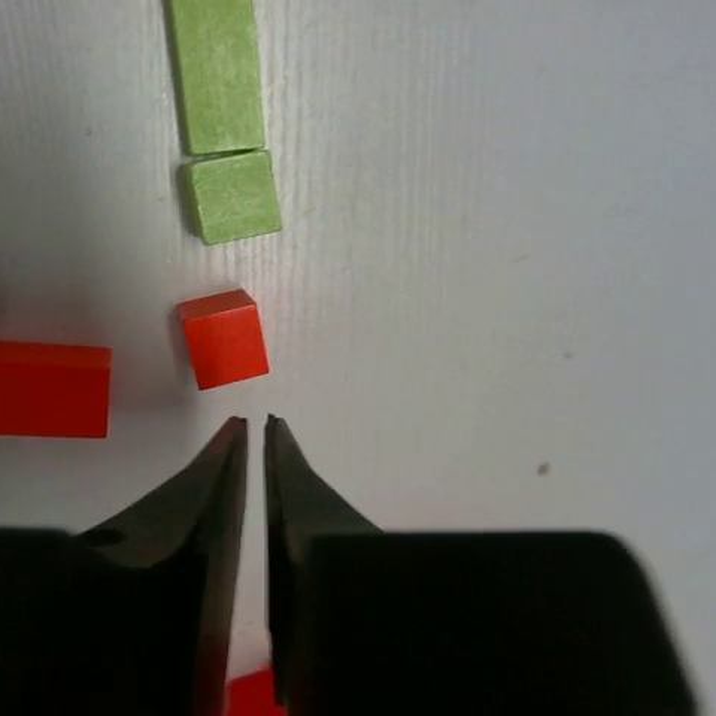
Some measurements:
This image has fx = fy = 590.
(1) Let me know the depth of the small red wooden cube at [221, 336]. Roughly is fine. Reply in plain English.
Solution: The distance from the camera to the small red wooden cube at [221, 336] is 8 in.
